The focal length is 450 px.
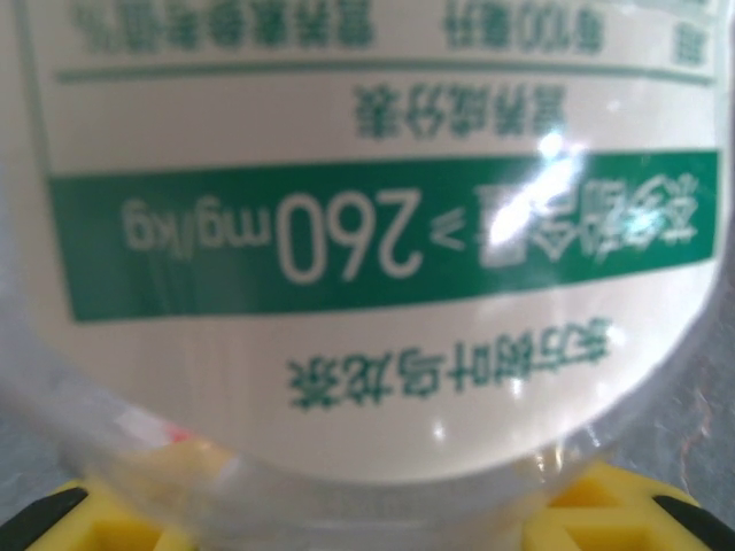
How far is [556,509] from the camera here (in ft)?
0.20

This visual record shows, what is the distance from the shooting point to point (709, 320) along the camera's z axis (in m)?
0.37

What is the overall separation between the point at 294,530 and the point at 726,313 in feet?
1.49

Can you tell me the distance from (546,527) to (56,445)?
0.829 feet

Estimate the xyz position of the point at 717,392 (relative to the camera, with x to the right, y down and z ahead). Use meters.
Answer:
(0.279, 0.091, 0.351)

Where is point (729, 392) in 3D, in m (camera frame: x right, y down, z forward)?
(0.292, 0.092, 0.355)

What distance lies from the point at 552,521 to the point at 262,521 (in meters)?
0.04

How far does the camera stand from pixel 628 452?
313mm

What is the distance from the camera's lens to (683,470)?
320 millimetres

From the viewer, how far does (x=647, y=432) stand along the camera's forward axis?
32.2cm

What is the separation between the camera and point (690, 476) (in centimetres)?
32.0

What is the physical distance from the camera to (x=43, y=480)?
0.22 metres

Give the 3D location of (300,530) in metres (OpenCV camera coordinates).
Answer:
(-0.008, 0.035, 0.061)

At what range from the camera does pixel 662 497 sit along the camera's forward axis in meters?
0.07

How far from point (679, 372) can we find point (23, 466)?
0.43m

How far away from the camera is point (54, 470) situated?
0.22 metres
